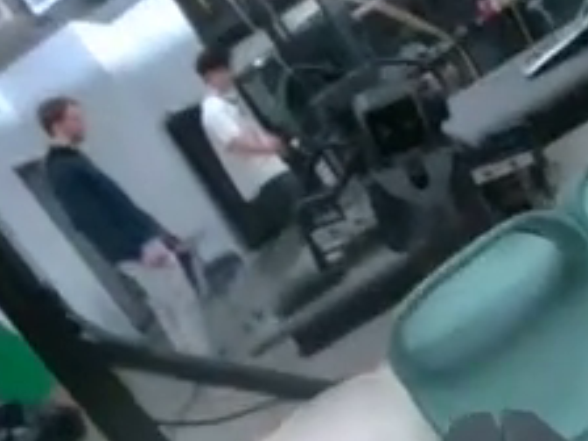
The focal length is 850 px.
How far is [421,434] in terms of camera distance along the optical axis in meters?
0.277

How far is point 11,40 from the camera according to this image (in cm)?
455.1

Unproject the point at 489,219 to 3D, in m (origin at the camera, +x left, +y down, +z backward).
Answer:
(-0.148, -0.001, -0.628)

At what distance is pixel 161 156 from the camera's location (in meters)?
4.358

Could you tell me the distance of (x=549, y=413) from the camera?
279mm

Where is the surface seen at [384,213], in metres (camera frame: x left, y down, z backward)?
(-0.067, -0.004, -0.616)

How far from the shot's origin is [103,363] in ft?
2.684

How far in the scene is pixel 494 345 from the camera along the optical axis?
37.1cm

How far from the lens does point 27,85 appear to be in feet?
14.507

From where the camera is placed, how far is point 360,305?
1157 millimetres

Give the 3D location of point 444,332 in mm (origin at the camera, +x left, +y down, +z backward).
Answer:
(-72, 53, -397)

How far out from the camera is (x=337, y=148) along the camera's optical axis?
27.15 inches
